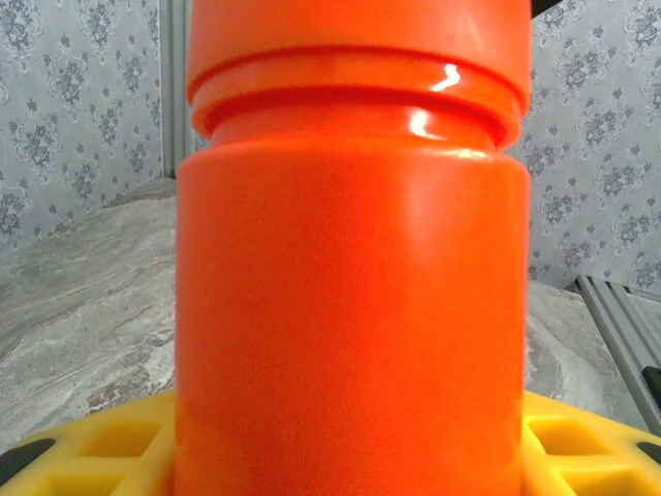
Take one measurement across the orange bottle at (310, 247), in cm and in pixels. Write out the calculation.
Physical size ≈ 4.8 cm
Edges: (178, 246), (526, 249)
Size in the image = √((526 − 178)² + (249 − 246)²) = 348 px
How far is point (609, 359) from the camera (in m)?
0.493
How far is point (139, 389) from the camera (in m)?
0.338
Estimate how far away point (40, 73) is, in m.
0.452
